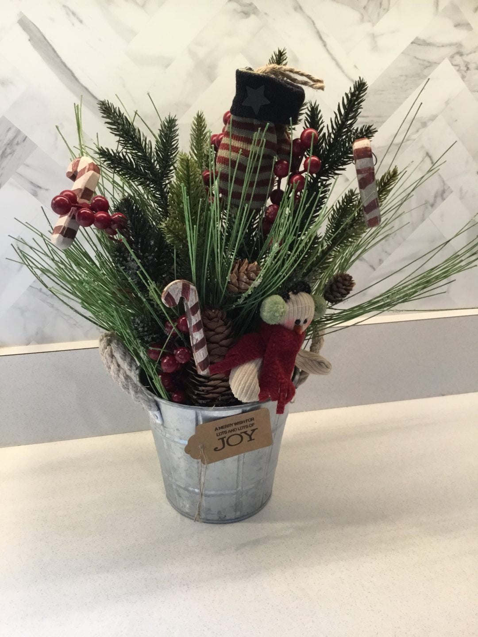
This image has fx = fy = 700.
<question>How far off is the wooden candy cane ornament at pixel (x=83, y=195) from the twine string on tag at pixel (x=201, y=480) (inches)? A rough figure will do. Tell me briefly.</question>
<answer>roughly 12 inches</answer>
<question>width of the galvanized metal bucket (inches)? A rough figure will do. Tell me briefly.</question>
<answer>6 inches, roughly.</answer>
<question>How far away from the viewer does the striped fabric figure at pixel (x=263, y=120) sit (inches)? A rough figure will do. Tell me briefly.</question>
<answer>Depth: 25 inches.</answer>
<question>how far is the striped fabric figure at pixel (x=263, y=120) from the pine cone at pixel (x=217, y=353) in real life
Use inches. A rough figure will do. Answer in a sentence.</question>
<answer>The distance is about 9 inches.</answer>
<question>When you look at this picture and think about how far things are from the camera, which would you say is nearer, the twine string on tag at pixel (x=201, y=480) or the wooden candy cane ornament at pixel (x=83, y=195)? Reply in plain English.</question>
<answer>The wooden candy cane ornament, by the look of it.</answer>
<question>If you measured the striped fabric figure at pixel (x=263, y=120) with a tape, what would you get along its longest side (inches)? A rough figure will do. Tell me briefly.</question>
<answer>Around 5 inches long.</answer>
